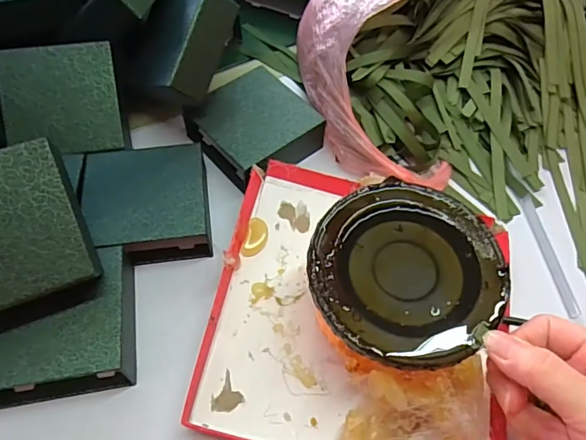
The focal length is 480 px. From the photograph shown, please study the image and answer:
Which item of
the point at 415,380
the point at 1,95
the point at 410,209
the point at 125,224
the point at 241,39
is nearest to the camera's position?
the point at 415,380

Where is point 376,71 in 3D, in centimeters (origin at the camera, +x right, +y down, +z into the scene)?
(7.4, -13.1, 42.1)

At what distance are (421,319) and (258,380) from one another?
0.117 meters

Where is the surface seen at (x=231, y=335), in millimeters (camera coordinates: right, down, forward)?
(-42, 80, 329)

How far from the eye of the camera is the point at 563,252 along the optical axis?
0.381 metres

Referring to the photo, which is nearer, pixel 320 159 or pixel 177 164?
pixel 177 164

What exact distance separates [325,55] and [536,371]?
0.987 ft

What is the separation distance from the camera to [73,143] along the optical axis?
0.393 metres

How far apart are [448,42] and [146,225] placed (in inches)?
12.95

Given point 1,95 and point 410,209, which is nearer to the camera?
point 410,209

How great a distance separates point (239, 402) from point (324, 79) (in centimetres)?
27.1

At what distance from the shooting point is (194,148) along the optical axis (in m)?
0.390

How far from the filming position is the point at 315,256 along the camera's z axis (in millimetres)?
283

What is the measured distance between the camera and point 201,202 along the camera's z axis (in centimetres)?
36.3

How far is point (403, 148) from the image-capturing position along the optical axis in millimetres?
417

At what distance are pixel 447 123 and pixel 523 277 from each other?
15.7 centimetres

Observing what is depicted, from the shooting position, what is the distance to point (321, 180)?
38.9 centimetres

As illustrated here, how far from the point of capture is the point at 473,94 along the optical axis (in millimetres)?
444

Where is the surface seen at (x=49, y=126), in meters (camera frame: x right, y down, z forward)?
(-0.200, -0.076, 0.391)

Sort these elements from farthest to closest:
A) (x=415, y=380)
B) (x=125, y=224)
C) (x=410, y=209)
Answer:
(x=125, y=224)
(x=410, y=209)
(x=415, y=380)

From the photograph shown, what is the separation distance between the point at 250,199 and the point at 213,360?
0.403 ft

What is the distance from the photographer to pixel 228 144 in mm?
390

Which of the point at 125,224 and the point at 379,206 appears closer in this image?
the point at 379,206
